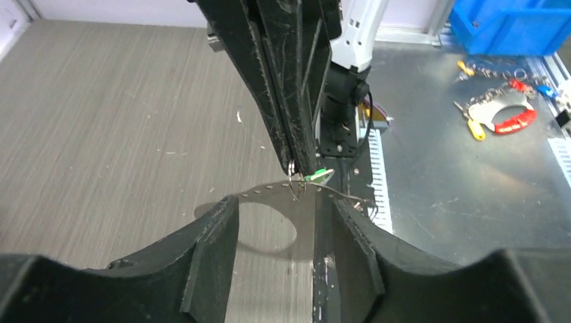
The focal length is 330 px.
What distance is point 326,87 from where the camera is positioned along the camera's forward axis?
55.5 centimetres

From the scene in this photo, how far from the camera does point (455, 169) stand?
0.592m

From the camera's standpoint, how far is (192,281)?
79 mm

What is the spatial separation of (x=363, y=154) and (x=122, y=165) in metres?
0.441

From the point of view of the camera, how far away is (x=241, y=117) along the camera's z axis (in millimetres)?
653

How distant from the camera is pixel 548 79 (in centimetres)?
72.4

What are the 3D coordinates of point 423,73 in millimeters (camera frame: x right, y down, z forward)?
(315, -200, 735)

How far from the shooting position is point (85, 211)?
0.535m

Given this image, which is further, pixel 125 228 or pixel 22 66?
pixel 22 66

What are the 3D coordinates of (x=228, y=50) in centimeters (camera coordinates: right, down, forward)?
(-2.4, -4.7, 13.8)

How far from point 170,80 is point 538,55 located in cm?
85.7

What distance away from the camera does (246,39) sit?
0.135 metres

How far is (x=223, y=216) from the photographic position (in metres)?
0.117

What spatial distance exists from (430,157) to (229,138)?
38.3cm

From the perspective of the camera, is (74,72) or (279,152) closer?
(279,152)

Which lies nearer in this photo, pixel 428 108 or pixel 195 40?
pixel 428 108

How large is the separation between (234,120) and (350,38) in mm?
276
